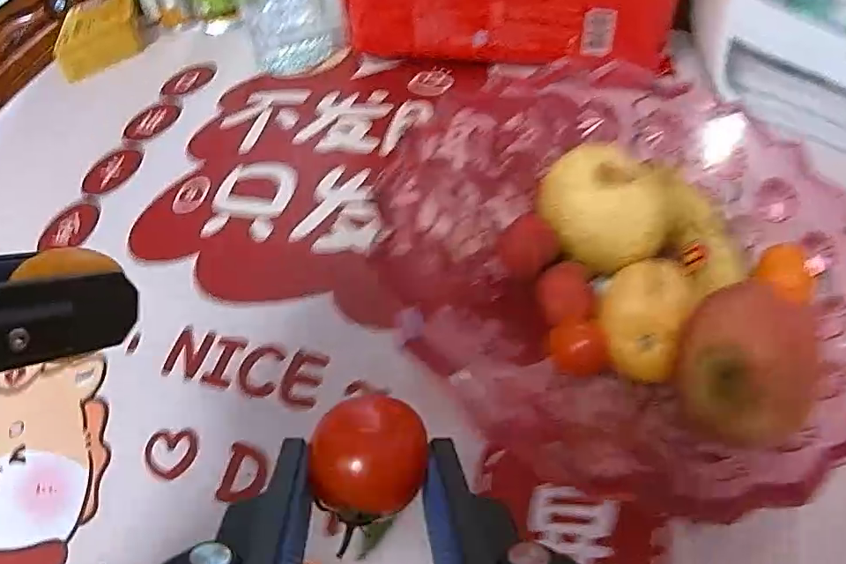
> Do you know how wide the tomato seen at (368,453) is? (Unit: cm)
2.6 cm
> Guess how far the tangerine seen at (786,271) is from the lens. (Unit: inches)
8.0 in
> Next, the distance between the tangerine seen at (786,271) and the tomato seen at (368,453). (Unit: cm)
23.0 cm
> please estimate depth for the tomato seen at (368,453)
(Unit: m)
0.107 m
